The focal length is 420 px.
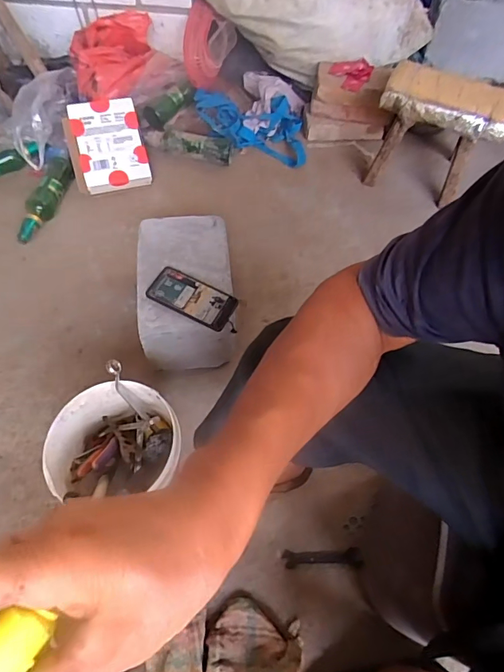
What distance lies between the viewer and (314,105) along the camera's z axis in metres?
1.14

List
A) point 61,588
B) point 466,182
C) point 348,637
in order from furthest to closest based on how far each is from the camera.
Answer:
point 466,182 → point 348,637 → point 61,588

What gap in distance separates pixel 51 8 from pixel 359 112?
2.907 ft

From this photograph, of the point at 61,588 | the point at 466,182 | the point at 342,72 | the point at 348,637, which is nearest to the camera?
the point at 61,588

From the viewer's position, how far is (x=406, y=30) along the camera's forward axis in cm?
104.7

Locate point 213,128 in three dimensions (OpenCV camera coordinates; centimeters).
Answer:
(-11.0, -58.7, 120.2)

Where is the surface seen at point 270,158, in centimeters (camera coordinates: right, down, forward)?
(5.2, -50.5, 120.8)

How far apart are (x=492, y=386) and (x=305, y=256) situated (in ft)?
2.34

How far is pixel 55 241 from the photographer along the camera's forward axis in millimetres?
1065

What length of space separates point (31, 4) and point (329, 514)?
1.48 m

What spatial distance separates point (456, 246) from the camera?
27.9 centimetres

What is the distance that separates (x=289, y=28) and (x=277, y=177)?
0.34 meters

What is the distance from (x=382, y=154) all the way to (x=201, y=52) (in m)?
0.57

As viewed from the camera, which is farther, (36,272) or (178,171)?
(178,171)

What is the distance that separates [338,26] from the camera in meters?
1.02

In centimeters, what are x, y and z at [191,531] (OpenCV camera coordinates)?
(-2.8, 9.2, 19.9)

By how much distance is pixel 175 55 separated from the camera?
3.989 feet

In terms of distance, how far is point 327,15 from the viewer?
1.01m

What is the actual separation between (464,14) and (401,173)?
0.43m

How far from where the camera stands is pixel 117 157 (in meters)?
1.11

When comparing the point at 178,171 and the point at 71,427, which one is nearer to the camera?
the point at 71,427

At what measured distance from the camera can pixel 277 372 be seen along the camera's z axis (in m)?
0.29

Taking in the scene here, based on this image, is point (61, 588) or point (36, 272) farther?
point (36, 272)
